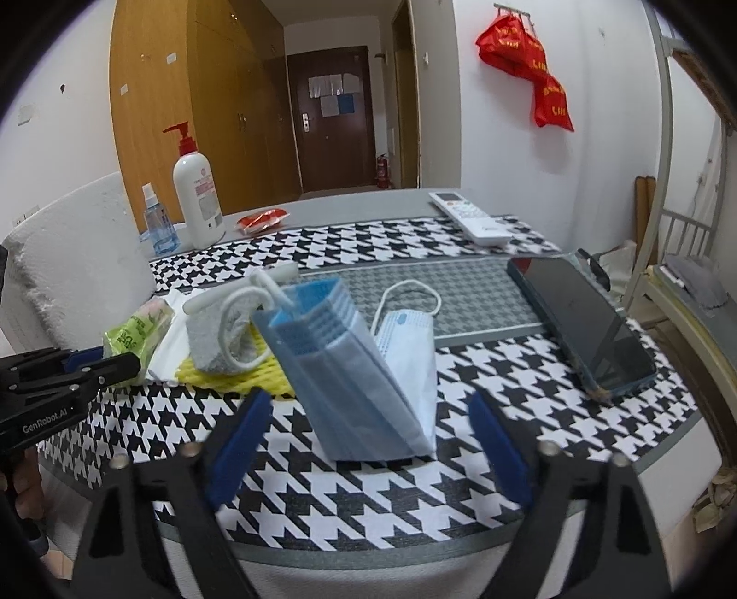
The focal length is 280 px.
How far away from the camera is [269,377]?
15.5cm

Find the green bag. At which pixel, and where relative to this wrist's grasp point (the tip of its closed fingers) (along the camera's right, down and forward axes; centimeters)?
[134,332], offset (-17.4, -2.3, 2.5)

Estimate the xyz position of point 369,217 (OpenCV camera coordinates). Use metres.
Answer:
(0.000, -0.136, 0.385)

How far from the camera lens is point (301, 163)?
3330mm

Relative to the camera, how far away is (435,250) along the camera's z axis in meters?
0.288

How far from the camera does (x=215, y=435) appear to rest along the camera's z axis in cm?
7.3

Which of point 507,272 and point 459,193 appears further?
point 459,193

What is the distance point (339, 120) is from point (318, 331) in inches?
152.21

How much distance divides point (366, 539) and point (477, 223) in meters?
0.320

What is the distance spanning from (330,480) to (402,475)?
34 millimetres

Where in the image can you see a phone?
(581, 318)

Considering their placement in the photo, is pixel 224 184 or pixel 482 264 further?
pixel 224 184

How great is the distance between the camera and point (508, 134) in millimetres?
1006

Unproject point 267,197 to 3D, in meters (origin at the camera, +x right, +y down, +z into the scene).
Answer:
(-0.874, -0.998, 2.172)

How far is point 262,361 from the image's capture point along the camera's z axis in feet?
0.529

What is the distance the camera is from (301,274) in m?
0.270

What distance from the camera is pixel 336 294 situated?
80 mm

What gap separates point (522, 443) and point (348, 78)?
3.976 meters
